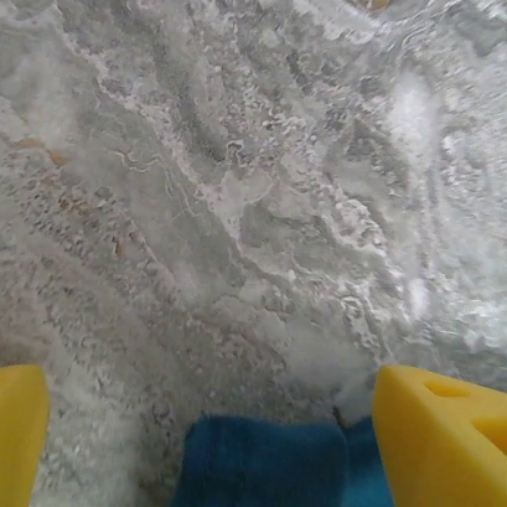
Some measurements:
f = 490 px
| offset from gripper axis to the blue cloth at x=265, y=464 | 11 millimetres right and 10 millimetres down |
